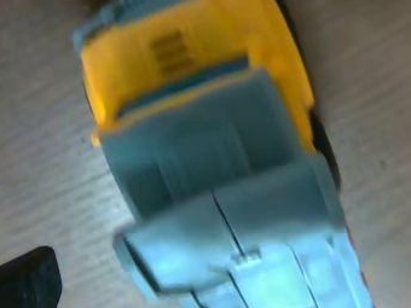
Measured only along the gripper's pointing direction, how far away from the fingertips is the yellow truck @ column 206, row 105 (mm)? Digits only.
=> 5
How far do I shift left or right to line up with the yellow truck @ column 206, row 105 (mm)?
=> left by 8
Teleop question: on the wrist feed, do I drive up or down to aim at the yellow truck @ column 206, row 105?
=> up
